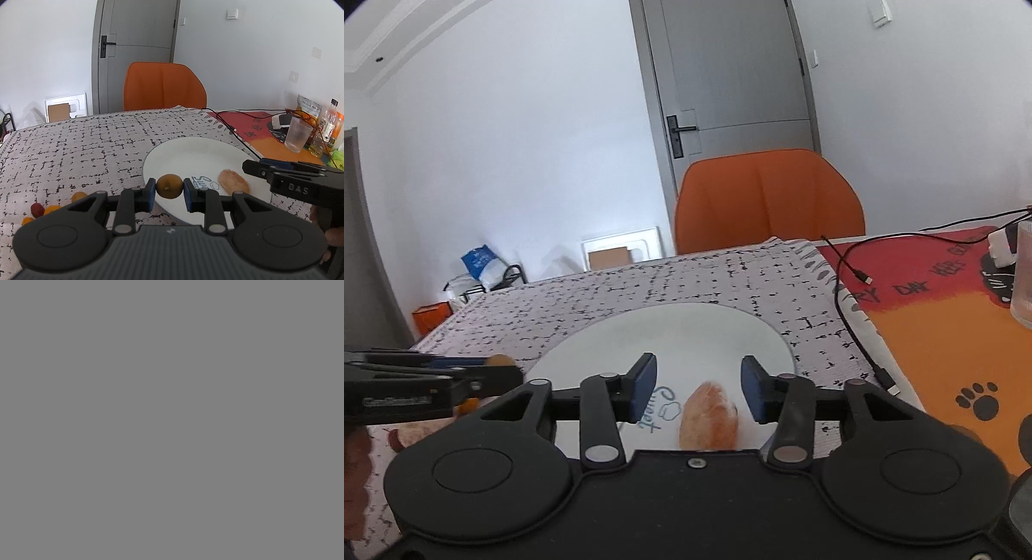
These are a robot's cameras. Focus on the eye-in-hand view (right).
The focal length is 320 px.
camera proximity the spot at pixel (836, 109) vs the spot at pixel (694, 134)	spot at pixel (836, 109)
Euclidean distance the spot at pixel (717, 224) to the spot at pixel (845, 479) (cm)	71.8
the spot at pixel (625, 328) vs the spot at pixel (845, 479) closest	spot at pixel (845, 479)
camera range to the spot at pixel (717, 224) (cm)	74.1
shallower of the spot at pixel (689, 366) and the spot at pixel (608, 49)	spot at pixel (689, 366)
